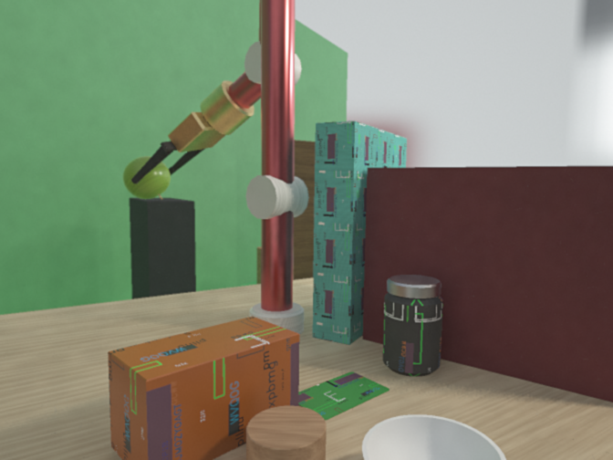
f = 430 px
point <583, 266> z-depth	392 mm
depth to point <424, 373>	440 mm
the box near <199, 389> distance from viewpoint	301 mm
which farther the card near <339, 394> or point <65, 187>	point <65, 187>
distance between point <583, 266> and the jar near <412, 325>	172 mm
closer: the jar near <412, 325> or point <378, 347>	the jar near <412, 325>
point <328, 230> depth	536 mm
